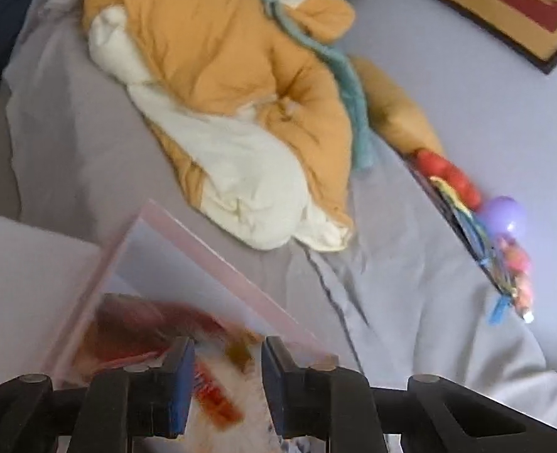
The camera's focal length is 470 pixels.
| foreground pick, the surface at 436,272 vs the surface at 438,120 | the surface at 436,272 |
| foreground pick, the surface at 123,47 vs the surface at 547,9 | the surface at 123,47 |
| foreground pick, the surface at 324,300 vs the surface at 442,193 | the surface at 324,300 |
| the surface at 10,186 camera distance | 82.0 cm |
